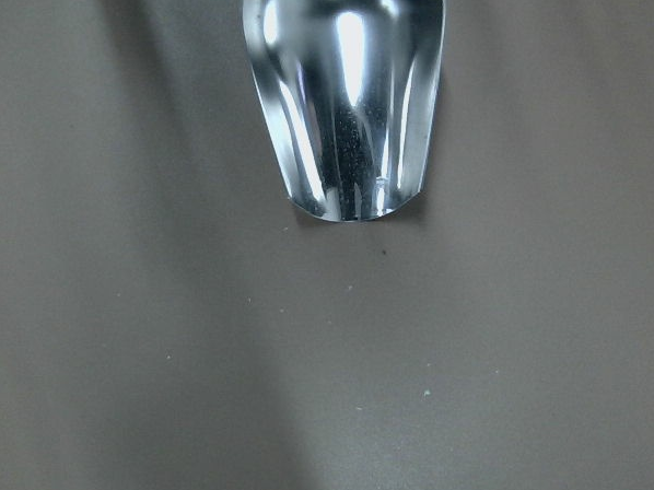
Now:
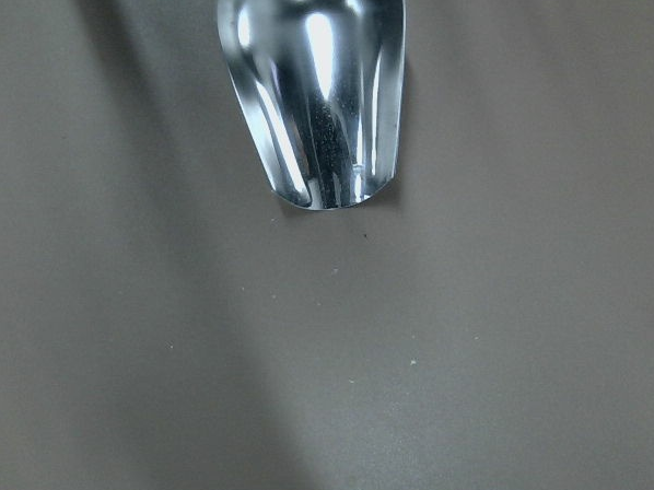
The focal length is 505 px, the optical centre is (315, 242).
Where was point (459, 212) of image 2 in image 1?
[487, 234]
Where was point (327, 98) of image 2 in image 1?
[353, 104]
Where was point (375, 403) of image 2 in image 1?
[383, 433]
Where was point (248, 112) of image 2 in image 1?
[269, 112]
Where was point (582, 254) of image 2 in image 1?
[617, 288]
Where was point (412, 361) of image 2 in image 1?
[426, 391]
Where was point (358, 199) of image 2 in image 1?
[379, 213]
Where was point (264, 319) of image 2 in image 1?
[269, 335]
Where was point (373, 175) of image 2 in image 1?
[398, 188]
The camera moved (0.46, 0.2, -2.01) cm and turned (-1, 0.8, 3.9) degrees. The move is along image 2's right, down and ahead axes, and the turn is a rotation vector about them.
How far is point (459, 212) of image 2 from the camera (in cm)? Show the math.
Match in image 1: (487, 234)
Lens distortion: small
With the camera's turn undone = (487, 234) rotated by (1, -0.8, -3.9) degrees = (478, 214)
Disparity in x = 478 − 459 = 19 px
Pixels from centre = 478 − 315 = 163 px
Depth = (focal length × move right − pixels from centre × move ahead) / disparity = (505 × 0.46 − 163 × (-2.01)) / 19 = (232.3 − (-327.63)) / 19 = 559.93 / 19 = 29.5 cm
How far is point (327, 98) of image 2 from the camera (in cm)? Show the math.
Match in image 1: (353, 104)
Lens distortion: small
With the camera's turn undone = (353, 104) rotated by (1, -0.8, -3.9) degrees = (336, 93)
Disparity in x = 336 − 327 = 9 px, too small to triangulate
Estimated depth ≈ 27.4 cm
